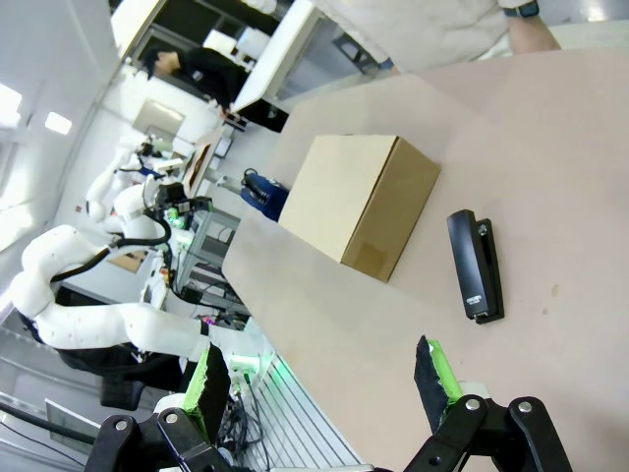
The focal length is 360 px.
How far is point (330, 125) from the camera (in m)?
0.832
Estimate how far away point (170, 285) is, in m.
2.364
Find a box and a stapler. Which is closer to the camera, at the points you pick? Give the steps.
Box: at (361, 189), depth ~ 46.9 cm
Stapler: at (470, 235), depth ~ 34.6 cm
Compare the depths: 34.6 < 46.9
Answer: stapler
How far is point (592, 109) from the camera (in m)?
0.291
